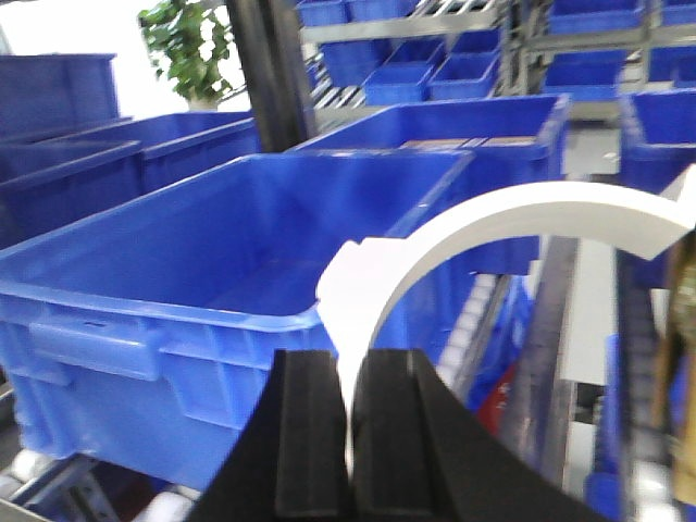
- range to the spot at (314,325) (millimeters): 334
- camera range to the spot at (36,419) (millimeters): 438
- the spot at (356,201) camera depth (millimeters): 725
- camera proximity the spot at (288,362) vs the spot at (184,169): spot at (288,362)
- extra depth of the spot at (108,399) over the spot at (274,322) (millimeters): 85
